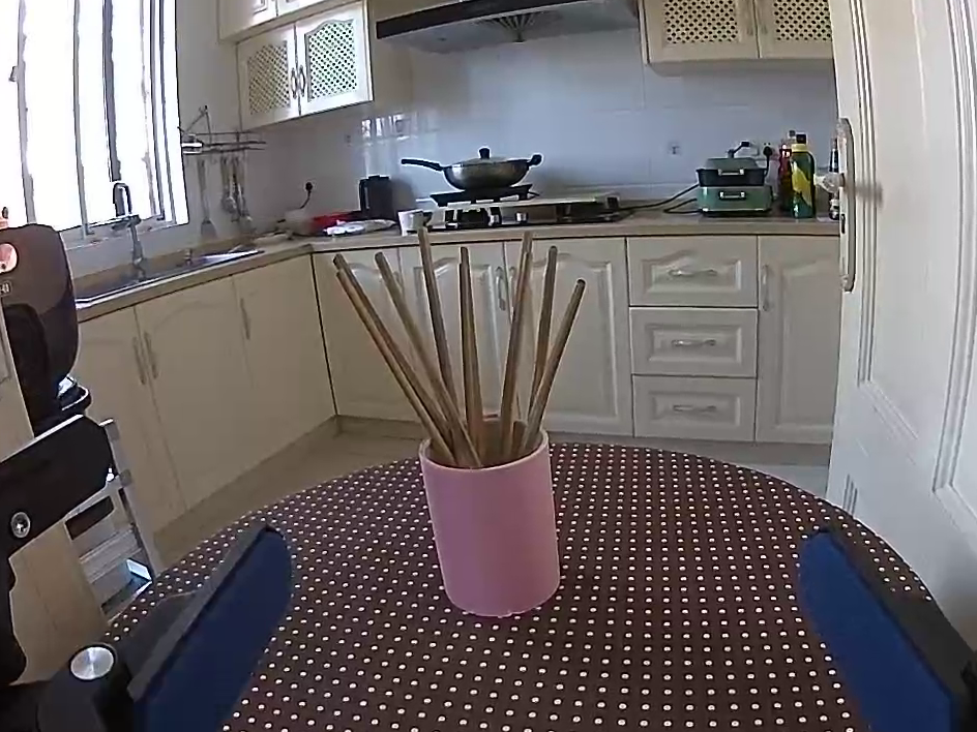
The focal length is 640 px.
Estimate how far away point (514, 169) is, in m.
2.212
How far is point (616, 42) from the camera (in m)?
2.180
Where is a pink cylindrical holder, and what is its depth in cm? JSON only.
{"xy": [493, 516], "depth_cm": 35.9}
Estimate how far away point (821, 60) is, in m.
1.777
